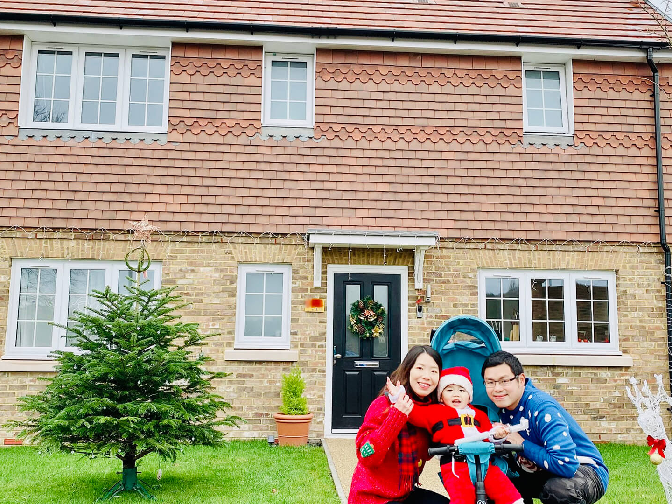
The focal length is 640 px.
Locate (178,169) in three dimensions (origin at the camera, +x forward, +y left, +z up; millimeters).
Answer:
(8988, 2209, 1152)

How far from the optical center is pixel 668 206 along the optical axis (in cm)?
932

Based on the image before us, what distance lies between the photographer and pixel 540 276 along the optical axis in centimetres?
919

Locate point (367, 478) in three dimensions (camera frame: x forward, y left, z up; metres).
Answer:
(3.35, -0.17, -1.18)

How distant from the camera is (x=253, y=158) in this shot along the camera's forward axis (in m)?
9.08

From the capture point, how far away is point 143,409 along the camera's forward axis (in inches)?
214

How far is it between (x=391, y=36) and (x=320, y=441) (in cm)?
574

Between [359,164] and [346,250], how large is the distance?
1.27 meters

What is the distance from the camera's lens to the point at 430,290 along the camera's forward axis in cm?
897

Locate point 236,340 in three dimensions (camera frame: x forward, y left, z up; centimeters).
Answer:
(878, 136, -121)

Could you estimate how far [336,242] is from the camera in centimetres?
855

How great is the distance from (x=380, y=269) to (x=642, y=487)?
13.6ft

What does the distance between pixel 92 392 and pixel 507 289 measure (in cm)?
585

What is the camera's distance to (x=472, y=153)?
9.30 m

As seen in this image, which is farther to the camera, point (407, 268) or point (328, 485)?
point (407, 268)

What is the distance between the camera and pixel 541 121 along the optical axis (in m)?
9.60

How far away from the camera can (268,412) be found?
866 centimetres

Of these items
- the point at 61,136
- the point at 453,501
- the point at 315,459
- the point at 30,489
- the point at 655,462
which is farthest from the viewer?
the point at 61,136

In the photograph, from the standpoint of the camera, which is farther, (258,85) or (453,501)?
(258,85)

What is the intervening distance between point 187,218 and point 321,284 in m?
2.06

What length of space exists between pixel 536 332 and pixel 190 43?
254 inches

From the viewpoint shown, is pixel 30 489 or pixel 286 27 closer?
pixel 30 489

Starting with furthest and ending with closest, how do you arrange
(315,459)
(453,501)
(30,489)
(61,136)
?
(61,136) > (315,459) > (30,489) > (453,501)
